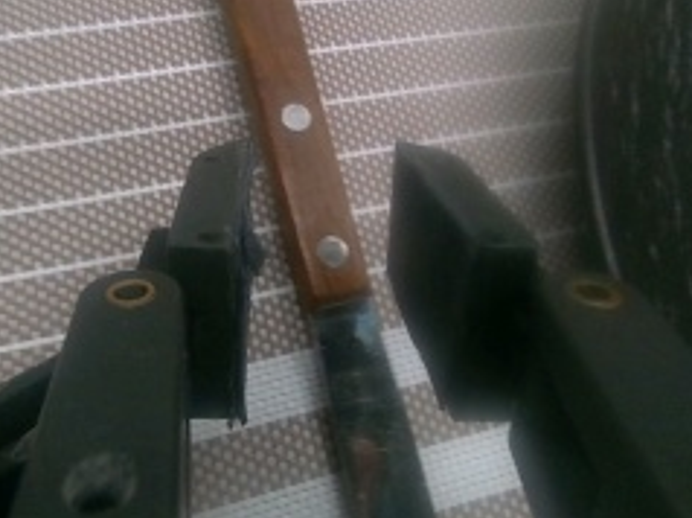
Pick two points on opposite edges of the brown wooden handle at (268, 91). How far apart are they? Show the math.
True size ≈ 1.5 cm
Endpoints: (245, 98), (312, 80)
Size in the image = √((312 - 245)² + (98 - 80)²) = 69 px
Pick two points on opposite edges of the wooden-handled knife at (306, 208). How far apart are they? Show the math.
True size ≈ 1.3 cm
Endpoints: (280, 215), (345, 198)
Size in the image = √((345 - 280)² + (215 - 198)²) = 67 px
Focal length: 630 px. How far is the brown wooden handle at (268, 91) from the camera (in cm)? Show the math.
Distance from the camera = focal length × true size / size in the image = 630 × 1.5 / 69 = 13.7 cm
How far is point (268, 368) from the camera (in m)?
0.117
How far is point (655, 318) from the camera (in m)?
0.067
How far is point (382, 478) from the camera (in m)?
0.107
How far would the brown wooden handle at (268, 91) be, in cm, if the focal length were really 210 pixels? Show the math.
Distance from the camera = focal length × true size / size in the image = 210 × 1.5 / 69 = 4.6 cm
